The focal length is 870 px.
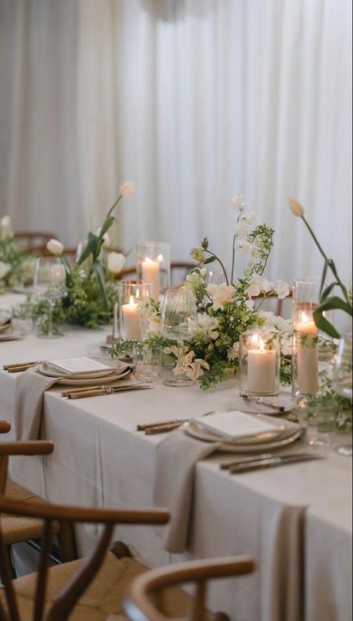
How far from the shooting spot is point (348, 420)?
72.0 inches

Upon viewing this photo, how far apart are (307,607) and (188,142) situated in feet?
14.7

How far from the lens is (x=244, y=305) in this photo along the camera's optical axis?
95.3 inches

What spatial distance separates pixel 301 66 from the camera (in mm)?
4844

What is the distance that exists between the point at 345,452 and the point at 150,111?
4.52 m

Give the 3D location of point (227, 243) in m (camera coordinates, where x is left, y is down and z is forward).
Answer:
(-0.32, -0.42, 5.46)

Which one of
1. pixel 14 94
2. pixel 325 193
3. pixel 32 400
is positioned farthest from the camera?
pixel 14 94

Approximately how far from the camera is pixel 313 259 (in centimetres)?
493

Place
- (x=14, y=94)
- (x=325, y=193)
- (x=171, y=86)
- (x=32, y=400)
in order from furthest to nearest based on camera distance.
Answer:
(x=14, y=94) > (x=171, y=86) > (x=325, y=193) > (x=32, y=400)

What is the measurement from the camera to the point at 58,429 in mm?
2256

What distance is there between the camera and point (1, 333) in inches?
124

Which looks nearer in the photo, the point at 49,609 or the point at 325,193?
the point at 49,609

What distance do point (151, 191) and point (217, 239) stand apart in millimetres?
768

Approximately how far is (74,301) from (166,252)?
0.40m

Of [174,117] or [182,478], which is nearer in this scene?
[182,478]

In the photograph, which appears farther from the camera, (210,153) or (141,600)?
(210,153)

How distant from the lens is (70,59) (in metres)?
6.59

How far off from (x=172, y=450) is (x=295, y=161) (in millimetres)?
3446

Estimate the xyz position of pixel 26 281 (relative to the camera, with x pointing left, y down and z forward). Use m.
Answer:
(0.75, -0.14, 4.34)

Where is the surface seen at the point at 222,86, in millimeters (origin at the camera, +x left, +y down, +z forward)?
(-283, -1383, 5355)

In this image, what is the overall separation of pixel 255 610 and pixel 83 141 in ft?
17.2

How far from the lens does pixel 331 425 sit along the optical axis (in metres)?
1.83

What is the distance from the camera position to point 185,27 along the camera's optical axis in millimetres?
5586
